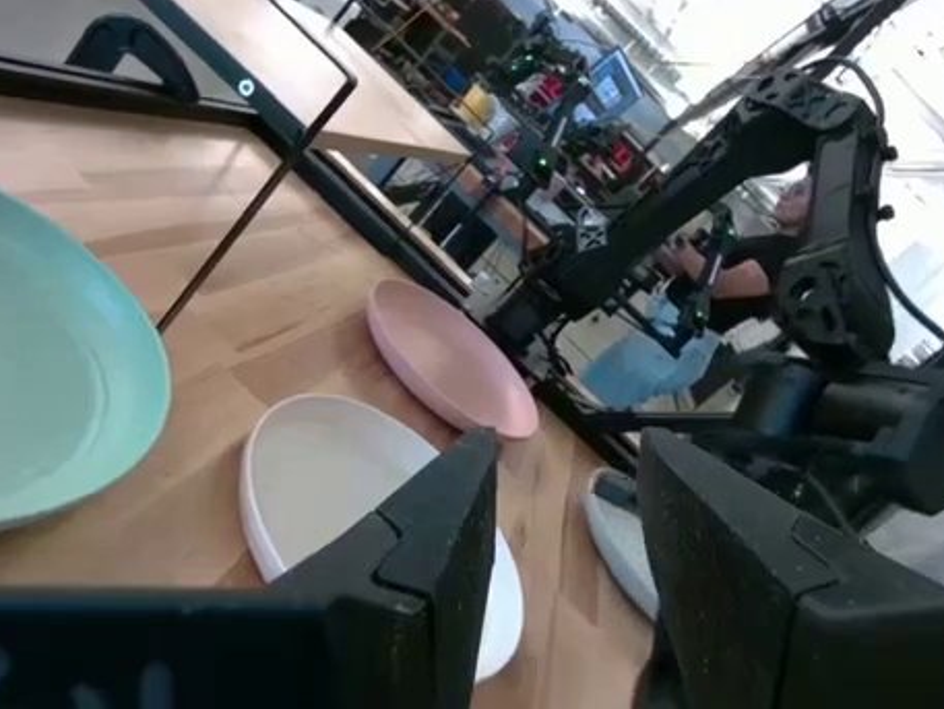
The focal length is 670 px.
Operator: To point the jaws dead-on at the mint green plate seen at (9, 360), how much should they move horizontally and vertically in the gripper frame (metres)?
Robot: left 0.234 m / down 0.051 m
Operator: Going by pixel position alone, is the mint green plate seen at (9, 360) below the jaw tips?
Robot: no
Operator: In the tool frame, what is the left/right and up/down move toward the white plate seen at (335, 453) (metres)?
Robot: left 0.122 m / down 0.148 m
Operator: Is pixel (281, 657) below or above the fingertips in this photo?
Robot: below
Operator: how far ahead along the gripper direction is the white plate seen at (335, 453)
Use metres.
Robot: 0.264 m
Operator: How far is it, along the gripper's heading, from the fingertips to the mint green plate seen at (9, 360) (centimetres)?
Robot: 17.3 cm
